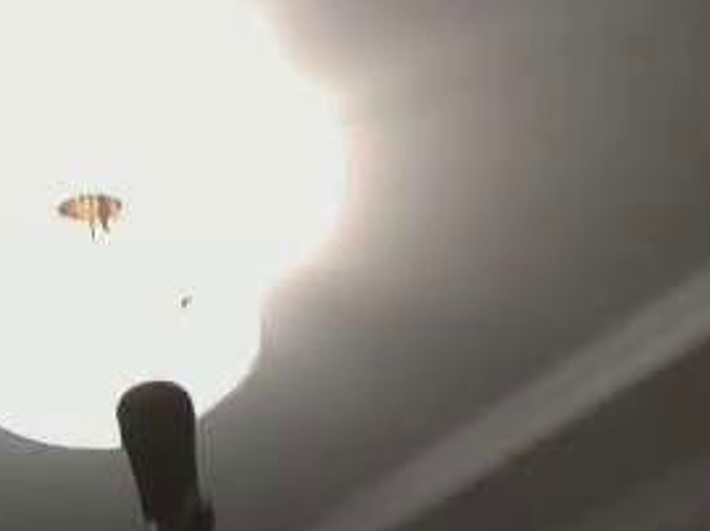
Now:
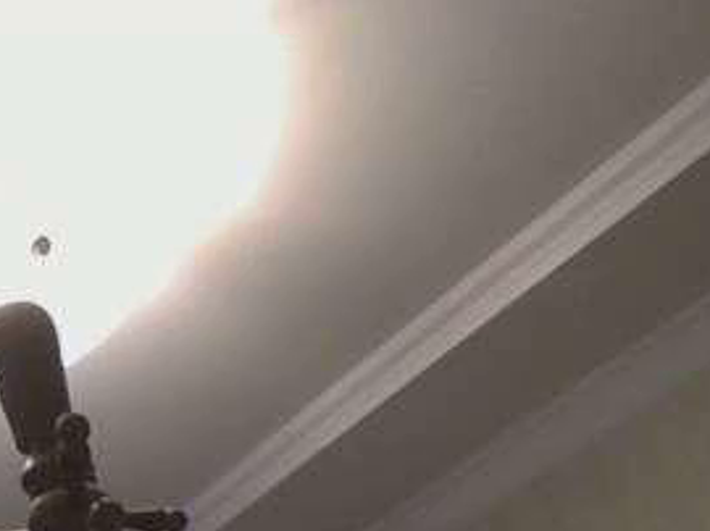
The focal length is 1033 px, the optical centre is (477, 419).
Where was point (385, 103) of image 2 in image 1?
[524, 182]
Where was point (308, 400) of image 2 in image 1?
[419, 456]
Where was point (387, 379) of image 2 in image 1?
[498, 443]
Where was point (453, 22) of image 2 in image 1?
[600, 109]
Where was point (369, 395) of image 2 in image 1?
[479, 457]
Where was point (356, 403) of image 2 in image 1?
[465, 463]
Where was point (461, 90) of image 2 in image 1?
[601, 174]
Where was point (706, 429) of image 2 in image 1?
out of view
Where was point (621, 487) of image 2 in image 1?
out of view
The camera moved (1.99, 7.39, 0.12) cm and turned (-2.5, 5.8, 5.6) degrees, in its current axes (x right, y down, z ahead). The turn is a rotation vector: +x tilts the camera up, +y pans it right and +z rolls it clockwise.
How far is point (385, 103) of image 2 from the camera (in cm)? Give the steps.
Match in image 1: (524, 182)
Lens distortion: small
Corrected for the turn = (524, 182) rotated by (2.5, -5.8, -5.6) degrees = (394, 135)
Parallax in y = 135 − 103 = 32 px
Pixels from centre = 135 − 419 = -284 px
Depth = (focal length × move down − pixels from centre × move ahead) / parallax = (1033 × 7.39 − (-284) × 0.12) / 32 = (7633.87 − (-34.08)) / 32 = 7667.95 / 32 = 239.6 cm
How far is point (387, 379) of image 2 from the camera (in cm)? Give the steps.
Match in image 1: (498, 443)
Lens distortion: small
Corrected for the turn = (498, 443) rotated by (2.5, -5.8, -5.6) degrees = (393, 401)
Parallax in y = 401 − 379 = 22 px
Pixels from centre = 401 − 419 = -18 px
Depth = (focal length × move down − pixels from centre × move ahead) / parallax = (1033 × 7.39 − (-18) × 0.12) / 22 = (7633.87 − (-2.16)) / 22 = 7636.03 / 22 = 347.1 cm
